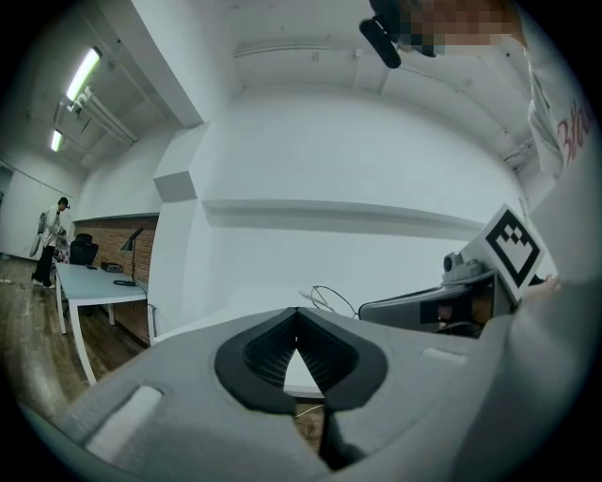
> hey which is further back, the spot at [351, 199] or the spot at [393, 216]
The spot at [393, 216].
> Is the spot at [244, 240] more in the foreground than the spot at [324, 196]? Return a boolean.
False
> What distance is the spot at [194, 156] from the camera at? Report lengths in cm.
About 74.7 cm.
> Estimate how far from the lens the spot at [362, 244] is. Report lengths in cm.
About 93.7 cm.
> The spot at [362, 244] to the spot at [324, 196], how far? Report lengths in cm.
About 42.3 cm.
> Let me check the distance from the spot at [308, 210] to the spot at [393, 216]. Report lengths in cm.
About 64.9 cm.
